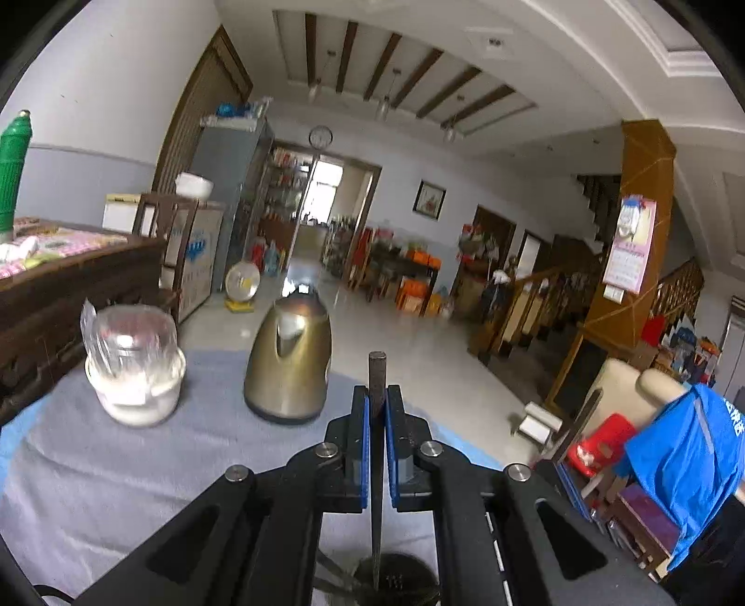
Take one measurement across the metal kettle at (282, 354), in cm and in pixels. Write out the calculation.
Actual size ≈ 13.5 cm
Endpoints: (251, 350), (330, 360)
Size in the image = √((330 − 251)² + (360 − 350)²) = 80 px
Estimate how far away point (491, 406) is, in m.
2.05
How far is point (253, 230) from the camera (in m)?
3.48
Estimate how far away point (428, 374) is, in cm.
233.5
